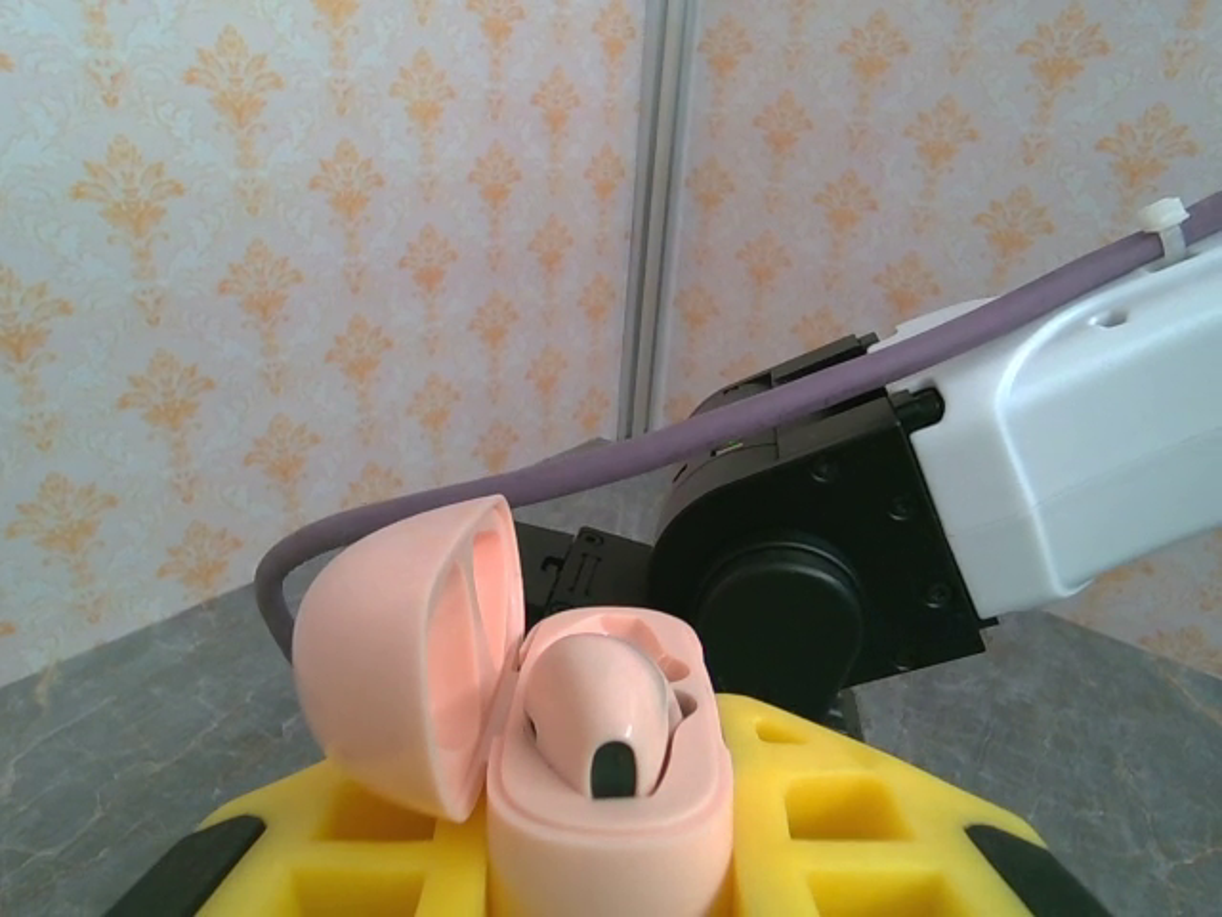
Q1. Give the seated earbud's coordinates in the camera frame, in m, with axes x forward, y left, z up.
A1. 0.057, 0.000, -0.019

